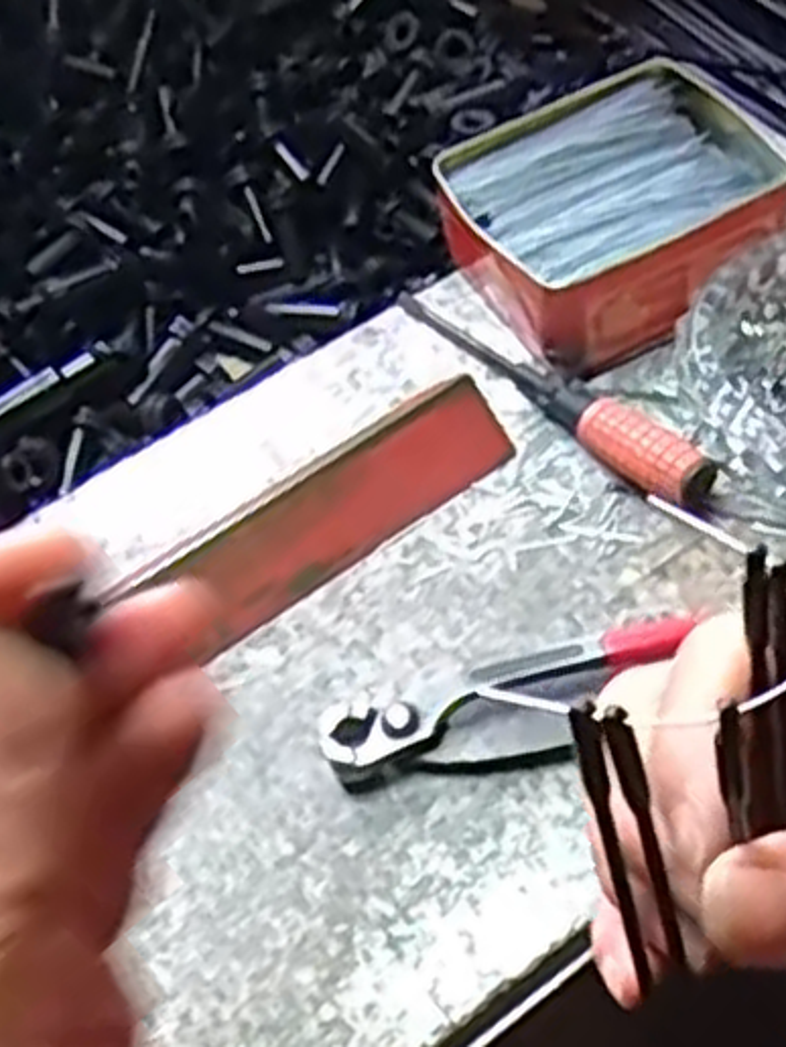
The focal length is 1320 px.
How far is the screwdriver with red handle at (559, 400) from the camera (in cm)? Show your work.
Endpoints: (398, 301), (711, 495)
Actual size ≈ 13.9 cm
Apparent size = √((711 − 398)² + (495 − 301)²) = 368 px
Distance from the camera = focal length × actual size ÷ apparent size = 1320 × 13.9 ÷ 368 = 49.9 cm
